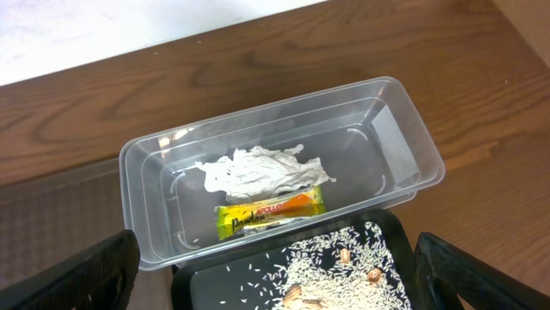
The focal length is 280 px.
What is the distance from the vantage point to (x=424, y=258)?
0.073m

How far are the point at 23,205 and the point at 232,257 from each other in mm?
288

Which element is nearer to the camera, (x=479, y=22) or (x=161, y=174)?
(x=161, y=174)

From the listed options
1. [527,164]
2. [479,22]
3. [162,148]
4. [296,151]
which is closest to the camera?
[162,148]

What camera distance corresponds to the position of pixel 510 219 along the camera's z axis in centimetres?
37.6

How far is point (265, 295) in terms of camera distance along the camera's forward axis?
33.4 cm

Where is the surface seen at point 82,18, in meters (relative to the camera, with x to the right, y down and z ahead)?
(-0.265, -0.189, 0.385)

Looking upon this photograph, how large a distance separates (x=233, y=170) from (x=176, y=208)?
0.088 m

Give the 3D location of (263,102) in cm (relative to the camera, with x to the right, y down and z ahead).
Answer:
(-1.4, -7.9, 43.0)

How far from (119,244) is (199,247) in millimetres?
283

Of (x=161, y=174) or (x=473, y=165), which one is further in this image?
(x=473, y=165)

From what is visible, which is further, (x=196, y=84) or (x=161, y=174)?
(x=196, y=84)

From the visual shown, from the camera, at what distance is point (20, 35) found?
1.236 feet

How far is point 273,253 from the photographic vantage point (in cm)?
35.1

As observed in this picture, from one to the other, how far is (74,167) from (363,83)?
15.82 inches

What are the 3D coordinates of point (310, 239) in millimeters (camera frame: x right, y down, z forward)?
(49, 110, 357)

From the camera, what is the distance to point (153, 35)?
0.449 m

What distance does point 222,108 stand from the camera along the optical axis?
1.397 feet

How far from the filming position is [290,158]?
0.369 metres

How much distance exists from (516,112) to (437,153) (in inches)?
10.58

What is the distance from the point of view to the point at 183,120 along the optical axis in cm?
41.7

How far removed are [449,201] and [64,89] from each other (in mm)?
598

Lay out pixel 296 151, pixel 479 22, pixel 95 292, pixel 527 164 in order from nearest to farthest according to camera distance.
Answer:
1. pixel 95 292
2. pixel 296 151
3. pixel 527 164
4. pixel 479 22
